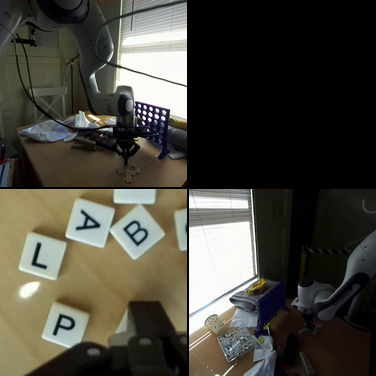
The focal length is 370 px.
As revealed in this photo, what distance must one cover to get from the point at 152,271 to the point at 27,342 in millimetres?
70

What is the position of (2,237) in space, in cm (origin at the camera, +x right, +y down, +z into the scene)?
(-4.3, -2.1, 17.4)

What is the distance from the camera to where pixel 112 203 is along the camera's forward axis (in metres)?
0.171

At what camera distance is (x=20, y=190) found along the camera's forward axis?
0.559 ft

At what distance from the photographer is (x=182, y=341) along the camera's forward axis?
12.9 cm

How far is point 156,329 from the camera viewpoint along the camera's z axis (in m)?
0.141

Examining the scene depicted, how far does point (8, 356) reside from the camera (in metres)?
0.182

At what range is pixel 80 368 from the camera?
11.1 cm

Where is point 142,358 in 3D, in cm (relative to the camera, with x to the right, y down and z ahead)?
(1.6, 2.4, 11.8)

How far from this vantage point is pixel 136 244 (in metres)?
0.170

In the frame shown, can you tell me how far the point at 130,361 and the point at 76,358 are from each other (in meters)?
0.017

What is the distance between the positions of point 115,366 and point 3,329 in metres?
0.077

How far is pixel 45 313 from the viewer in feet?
0.588

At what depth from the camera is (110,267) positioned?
17.6 cm

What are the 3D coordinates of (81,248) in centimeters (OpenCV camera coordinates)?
(-0.6, -1.6, 17.4)

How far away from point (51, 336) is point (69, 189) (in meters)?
0.070
